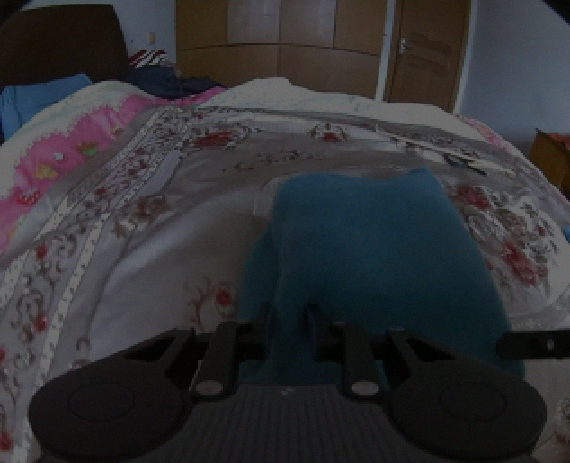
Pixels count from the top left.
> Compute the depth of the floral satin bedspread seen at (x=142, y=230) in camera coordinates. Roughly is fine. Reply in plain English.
The camera is 29 centimetres from the floral satin bedspread seen at (x=142, y=230).
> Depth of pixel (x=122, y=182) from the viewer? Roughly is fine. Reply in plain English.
Its depth is about 40 centimetres.
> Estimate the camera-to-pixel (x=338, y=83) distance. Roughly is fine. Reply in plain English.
Its depth is about 188 centimetres.
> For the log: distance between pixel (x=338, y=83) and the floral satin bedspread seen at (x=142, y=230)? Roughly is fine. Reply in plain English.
I get 217 centimetres.
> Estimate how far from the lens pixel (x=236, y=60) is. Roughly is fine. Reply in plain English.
Its depth is about 173 centimetres.
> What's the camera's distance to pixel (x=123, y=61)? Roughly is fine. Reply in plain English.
85 centimetres, roughly.
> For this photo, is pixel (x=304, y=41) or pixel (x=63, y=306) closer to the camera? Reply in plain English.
Looks like pixel (x=63, y=306).
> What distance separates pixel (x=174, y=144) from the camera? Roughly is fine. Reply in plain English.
It's 53 centimetres away.
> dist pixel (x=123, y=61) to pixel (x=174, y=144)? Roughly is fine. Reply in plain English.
The distance is about 89 centimetres.
